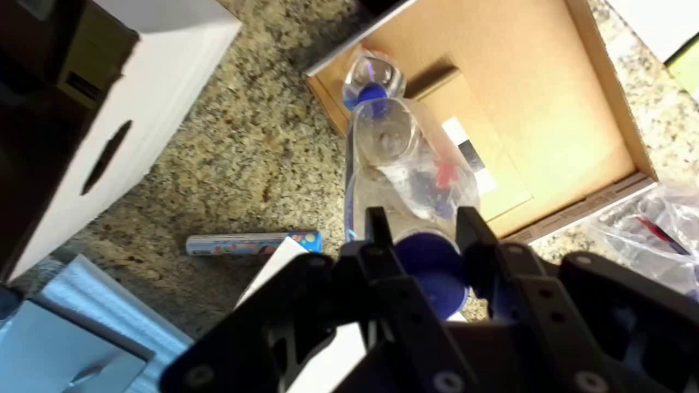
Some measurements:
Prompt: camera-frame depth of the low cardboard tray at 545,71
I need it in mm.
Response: 533 mm

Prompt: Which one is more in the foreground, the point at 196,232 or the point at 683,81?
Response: The point at 683,81

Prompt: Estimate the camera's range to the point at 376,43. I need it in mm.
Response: 529 mm

